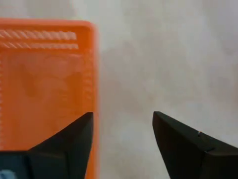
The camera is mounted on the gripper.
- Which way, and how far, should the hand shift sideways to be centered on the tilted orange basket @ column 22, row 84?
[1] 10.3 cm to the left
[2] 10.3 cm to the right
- [1] 10.3 cm to the left
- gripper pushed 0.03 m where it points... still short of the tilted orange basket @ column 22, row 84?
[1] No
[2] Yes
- [2] Yes
